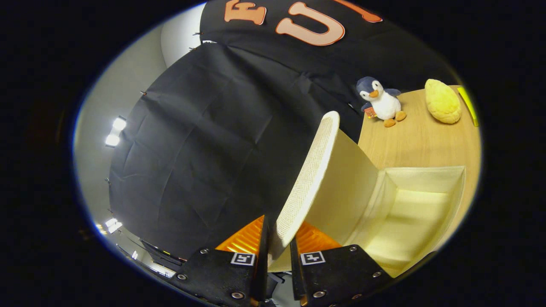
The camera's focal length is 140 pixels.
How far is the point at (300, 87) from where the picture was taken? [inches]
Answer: ~29.7 in
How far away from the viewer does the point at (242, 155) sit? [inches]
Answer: ~30.2 in
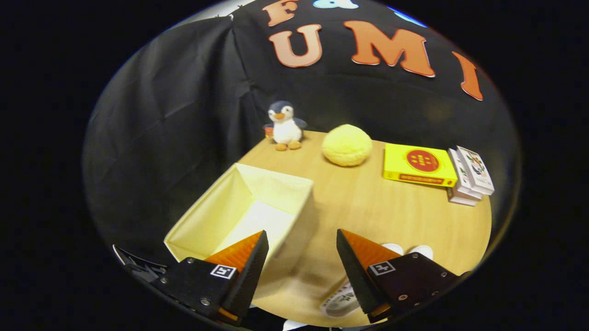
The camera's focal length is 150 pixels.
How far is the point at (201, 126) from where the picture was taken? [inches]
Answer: ~27.8 in
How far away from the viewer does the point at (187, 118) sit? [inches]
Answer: ~24.1 in
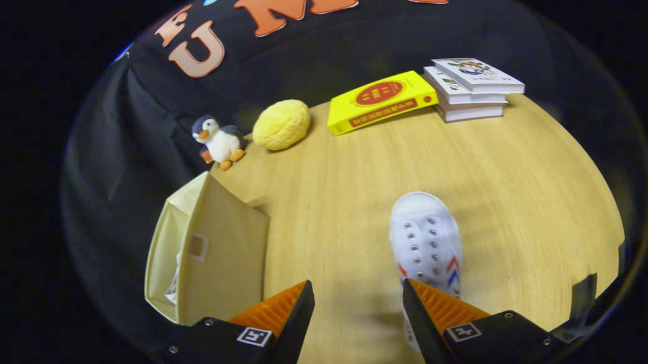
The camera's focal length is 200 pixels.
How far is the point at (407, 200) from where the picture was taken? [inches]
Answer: ~10.2 in
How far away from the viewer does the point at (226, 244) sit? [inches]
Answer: ~10.9 in
